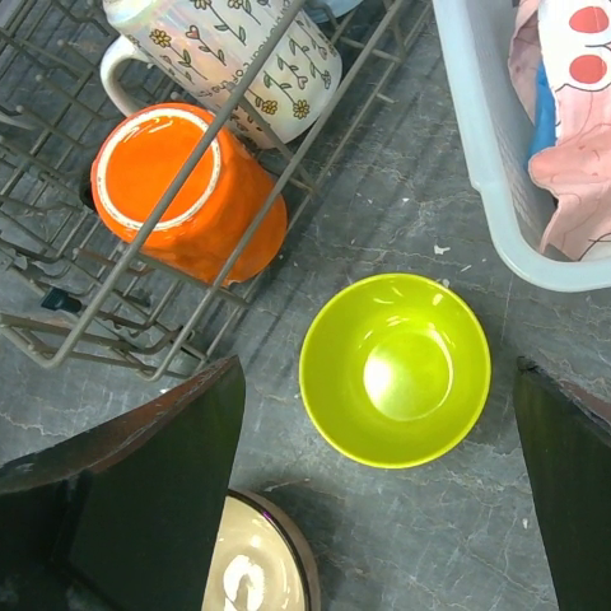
<question>Which answer, left or right, is the mistaken side of the gripper where the patterned mug at [196, 37] sits in the camera view?</question>
<answer>right</answer>
<question>Turning the photo 90 degrees so its left edge becomes the bottom, would the patterned mug at [196, 37] be below or above the gripper?</question>
<answer>below</answer>
